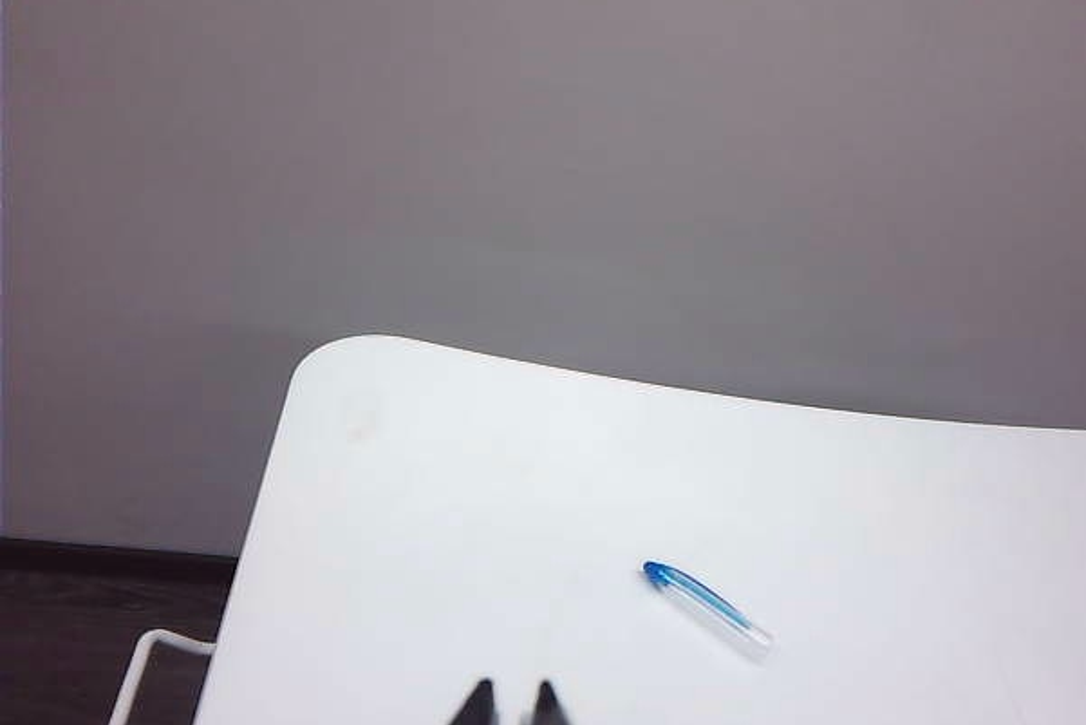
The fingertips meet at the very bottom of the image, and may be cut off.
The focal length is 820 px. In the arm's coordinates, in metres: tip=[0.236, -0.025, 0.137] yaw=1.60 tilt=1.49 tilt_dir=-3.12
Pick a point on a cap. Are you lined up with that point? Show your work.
Cap: pixel (705, 606)
Where the gripper would land if it went straight down: below the picture
Gap right in the picture ≈ 0.091 m
Gap up in the picture ≈ 0.194 m
Picture right, in the arm's axes = (cos(yaw), sin(yaw)) = (cos(1.60), sin(1.60)) = (-0.029, 1.000)
Picture up, in the arm's axes = (-sin(yaw), cos(yaw)) = (-1.000, -0.029)
Move = gap right × picture right + gap up × picture up = 0.091 × (-0.029, 1.000) + 0.194 × (-1.000, -0.029) = (-0.197, 0.085) m
Goal = tip + move = (0.236, -0.025) + (-0.197, 0.085) = (0.039, 0.060) m
Length of the move = √((-0.197)² + 0.085²) = 0.215 m
Lined up (within 0.02 m)? 0.215 ≥ 0.02, so no
